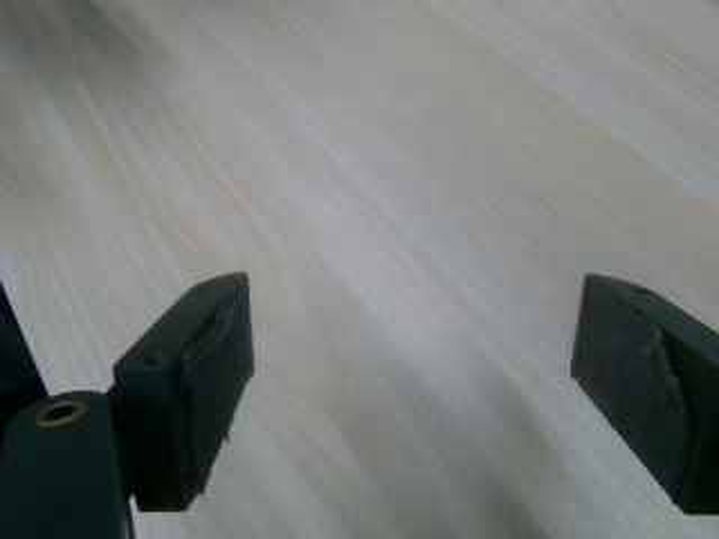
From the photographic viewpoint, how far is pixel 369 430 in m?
0.124

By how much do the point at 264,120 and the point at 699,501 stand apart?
16.2cm

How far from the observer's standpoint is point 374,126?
0.172 m

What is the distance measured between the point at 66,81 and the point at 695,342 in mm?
223

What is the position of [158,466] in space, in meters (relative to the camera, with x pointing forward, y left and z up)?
(0.066, 0.027, -0.027)

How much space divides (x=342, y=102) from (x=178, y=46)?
0.077 metres

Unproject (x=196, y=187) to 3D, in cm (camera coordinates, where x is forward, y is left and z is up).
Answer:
(16.4, 5.5, 2.7)

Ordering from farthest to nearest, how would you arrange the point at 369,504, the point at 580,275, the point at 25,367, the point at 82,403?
the point at 25,367
the point at 580,275
the point at 369,504
the point at 82,403

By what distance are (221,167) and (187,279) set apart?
1.69 inches

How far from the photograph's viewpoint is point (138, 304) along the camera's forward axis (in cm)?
14.6

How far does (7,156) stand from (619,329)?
20.2cm

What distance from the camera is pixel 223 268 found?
0.149 meters

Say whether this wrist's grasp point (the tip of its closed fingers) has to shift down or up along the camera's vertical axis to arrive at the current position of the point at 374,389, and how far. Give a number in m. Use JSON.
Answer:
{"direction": "down", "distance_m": 0.025}

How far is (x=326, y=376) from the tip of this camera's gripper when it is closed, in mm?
35

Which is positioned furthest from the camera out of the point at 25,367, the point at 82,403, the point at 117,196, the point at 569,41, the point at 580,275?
the point at 25,367

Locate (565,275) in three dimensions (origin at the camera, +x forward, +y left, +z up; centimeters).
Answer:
(14.0, -6.0, -0.2)

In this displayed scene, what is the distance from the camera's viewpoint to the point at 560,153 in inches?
6.34

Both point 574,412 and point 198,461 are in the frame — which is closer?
point 198,461

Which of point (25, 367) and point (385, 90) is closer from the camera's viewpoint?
point (385, 90)

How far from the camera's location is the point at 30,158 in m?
0.176

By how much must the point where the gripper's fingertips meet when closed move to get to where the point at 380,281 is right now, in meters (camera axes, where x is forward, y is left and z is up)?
(0.031, 0.004, 0.003)

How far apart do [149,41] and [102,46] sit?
0.78 inches

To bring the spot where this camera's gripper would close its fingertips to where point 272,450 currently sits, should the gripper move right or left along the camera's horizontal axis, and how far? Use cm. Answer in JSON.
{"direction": "left", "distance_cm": 3.2}

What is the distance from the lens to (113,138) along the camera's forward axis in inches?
7.00

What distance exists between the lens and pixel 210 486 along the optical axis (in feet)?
0.396

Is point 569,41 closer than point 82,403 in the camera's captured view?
No

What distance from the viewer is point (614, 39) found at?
0.607 feet
